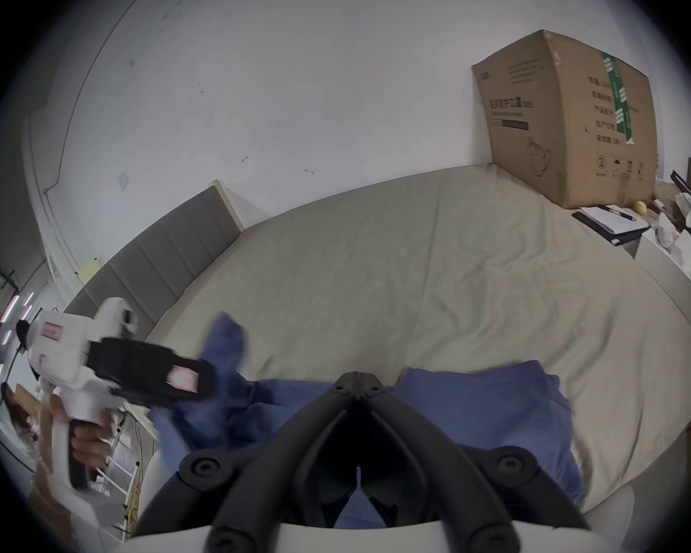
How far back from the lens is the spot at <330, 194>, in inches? 44.5 in
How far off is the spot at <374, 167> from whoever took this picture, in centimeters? 100.1 cm
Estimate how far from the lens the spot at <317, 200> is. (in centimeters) 114.4 cm
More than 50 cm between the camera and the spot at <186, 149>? yes
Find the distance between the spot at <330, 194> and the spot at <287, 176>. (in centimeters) 26.1 cm
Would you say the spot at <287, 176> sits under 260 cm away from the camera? yes
